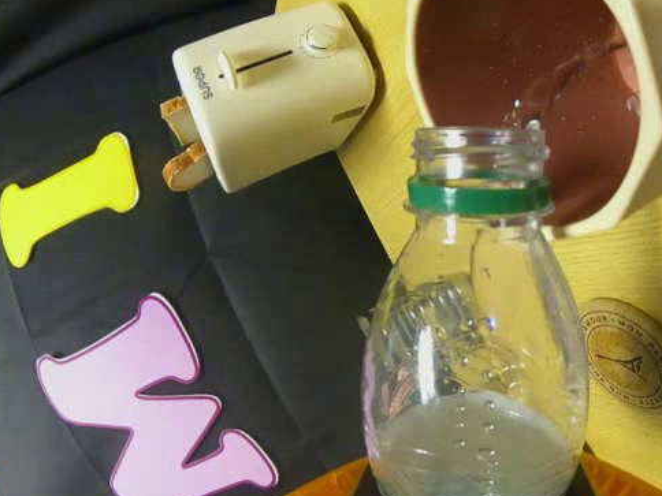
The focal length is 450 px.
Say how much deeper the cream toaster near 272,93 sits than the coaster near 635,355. About 10.8 centimeters
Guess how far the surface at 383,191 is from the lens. About 53.4 centimeters
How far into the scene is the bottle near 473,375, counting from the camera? About 8.5 centimeters
